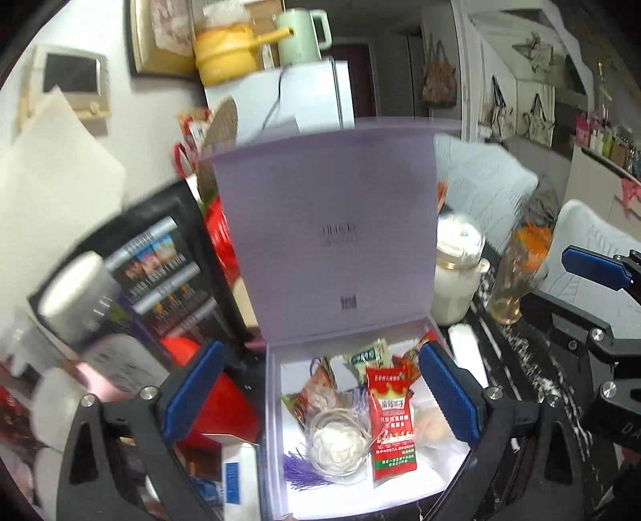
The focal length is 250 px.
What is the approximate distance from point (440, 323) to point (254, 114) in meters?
0.832

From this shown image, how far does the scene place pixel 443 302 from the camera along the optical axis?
0.307 metres

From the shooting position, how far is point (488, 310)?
351 mm

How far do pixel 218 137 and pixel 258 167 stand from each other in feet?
1.022

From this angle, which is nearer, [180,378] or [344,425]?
[180,378]

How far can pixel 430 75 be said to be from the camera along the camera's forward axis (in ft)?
4.769

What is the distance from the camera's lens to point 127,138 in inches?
13.98

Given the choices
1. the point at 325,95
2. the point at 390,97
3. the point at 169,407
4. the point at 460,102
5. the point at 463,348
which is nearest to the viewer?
the point at 169,407

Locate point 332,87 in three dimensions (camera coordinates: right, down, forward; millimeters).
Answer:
(47, -641, 688)

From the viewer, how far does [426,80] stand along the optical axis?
4.962ft

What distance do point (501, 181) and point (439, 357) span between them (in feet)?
2.009

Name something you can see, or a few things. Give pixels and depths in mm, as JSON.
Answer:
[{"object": "red sachet", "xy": [395, 421], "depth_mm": 227}, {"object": "upright lid", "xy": [329, 241], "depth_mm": 247}, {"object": "lavender box", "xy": [277, 441], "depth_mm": 228}]

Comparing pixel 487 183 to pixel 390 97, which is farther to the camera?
pixel 390 97

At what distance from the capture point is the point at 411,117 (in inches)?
98.44

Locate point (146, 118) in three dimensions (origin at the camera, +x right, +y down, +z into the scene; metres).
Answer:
(-0.437, -0.384, 0.413)

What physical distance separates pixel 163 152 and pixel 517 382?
35.95 inches

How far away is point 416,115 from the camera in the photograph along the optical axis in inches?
93.85

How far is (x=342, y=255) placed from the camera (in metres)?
0.256
